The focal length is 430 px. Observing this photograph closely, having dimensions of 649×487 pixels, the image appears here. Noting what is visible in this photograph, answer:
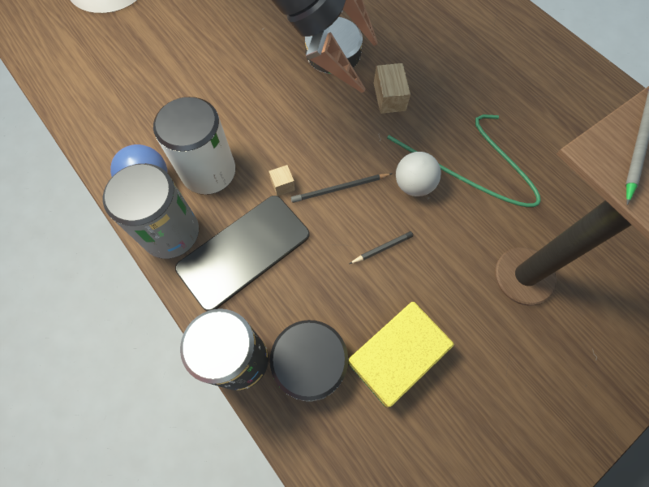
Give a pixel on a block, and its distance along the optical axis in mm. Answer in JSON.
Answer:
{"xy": [391, 88], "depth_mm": 598}

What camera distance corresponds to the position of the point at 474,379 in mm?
492

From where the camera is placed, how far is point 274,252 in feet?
1.765

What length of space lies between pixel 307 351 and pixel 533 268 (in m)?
0.268

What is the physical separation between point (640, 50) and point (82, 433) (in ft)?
7.979

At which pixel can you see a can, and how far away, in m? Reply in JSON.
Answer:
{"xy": [195, 144], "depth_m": 0.477}

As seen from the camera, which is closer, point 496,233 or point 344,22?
point 496,233

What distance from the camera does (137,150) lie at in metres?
0.526

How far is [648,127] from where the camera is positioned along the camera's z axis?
0.310 m

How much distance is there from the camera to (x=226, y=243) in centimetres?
54.2

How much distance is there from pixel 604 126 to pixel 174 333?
1267 millimetres

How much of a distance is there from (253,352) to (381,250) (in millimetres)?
223

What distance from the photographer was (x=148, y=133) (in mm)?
611

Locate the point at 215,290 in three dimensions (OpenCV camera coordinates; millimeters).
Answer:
(-131, 57, 520)

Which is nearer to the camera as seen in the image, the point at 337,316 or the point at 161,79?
the point at 337,316

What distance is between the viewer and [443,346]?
476mm

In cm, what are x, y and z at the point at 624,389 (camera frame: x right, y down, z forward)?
(33.8, 16.4, 48.9)

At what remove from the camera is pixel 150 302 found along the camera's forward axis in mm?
1366

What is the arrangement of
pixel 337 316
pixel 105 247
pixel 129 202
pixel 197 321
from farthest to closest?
1. pixel 105 247
2. pixel 337 316
3. pixel 129 202
4. pixel 197 321
